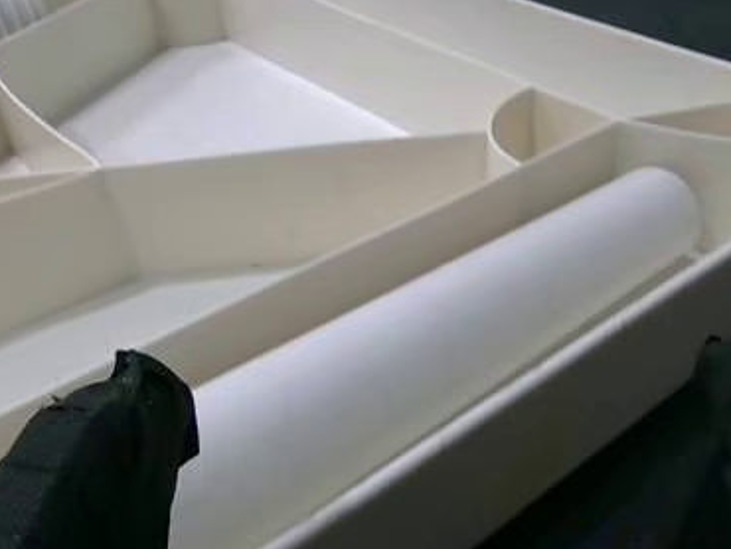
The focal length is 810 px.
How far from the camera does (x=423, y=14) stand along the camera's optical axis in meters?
0.308

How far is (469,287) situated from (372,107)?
0.461 ft

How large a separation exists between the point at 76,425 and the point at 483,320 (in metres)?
0.086

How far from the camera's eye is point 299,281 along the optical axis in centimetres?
16.3

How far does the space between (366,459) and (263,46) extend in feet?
0.783

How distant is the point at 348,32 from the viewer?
0.289m

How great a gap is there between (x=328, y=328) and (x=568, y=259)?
52mm

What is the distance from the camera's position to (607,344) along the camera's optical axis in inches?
5.43

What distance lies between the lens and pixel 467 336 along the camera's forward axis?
0.146 meters

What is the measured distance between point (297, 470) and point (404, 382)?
2.5 cm

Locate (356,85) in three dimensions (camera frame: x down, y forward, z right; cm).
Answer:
(-6.7, 28.9, -0.2)

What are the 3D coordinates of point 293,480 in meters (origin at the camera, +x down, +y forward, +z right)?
(0.031, 0.122, -0.011)

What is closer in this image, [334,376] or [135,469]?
[135,469]

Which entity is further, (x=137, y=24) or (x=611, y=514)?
(x=137, y=24)

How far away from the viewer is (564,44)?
0.851 feet

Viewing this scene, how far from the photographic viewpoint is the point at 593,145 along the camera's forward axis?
201 millimetres

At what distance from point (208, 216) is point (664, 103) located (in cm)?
13.5

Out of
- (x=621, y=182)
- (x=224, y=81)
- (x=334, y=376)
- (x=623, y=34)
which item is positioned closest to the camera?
(x=334, y=376)

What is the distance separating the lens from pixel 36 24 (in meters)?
0.290

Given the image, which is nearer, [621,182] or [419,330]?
[419,330]

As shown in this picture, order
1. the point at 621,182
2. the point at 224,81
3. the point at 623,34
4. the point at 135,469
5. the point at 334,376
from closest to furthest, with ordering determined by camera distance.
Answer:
the point at 135,469
the point at 334,376
the point at 621,182
the point at 623,34
the point at 224,81

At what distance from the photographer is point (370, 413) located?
0.132m

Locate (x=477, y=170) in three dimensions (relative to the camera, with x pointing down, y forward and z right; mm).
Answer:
(-27, 212, 30)
